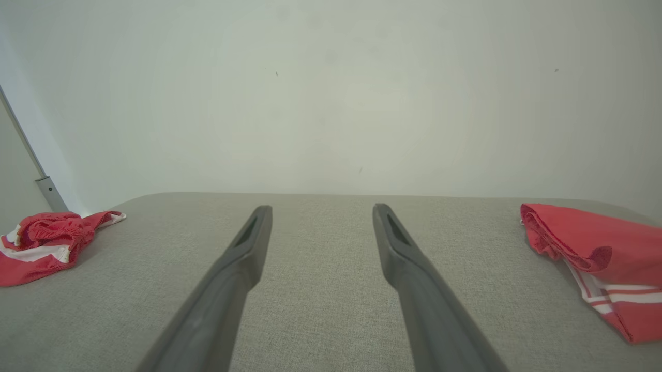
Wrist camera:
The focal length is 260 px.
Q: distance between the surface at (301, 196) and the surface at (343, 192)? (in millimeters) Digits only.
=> 185
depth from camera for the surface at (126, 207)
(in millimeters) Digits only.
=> 573
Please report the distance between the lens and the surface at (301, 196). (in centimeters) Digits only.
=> 50.4
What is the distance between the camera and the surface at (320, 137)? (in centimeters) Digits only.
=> 62.1
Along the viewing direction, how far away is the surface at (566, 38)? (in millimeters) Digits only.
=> 424
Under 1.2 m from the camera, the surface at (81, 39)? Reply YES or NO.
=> YES.
